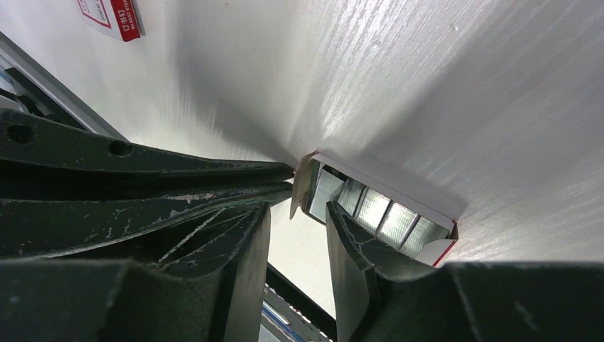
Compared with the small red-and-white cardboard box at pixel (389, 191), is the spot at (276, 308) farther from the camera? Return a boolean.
true
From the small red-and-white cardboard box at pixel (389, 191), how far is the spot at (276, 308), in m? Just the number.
0.244
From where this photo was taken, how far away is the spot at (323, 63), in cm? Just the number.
11.6
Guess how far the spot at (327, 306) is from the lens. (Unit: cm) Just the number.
25.0
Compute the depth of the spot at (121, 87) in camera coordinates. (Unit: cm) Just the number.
22.7
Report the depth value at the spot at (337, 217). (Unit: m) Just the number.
0.117
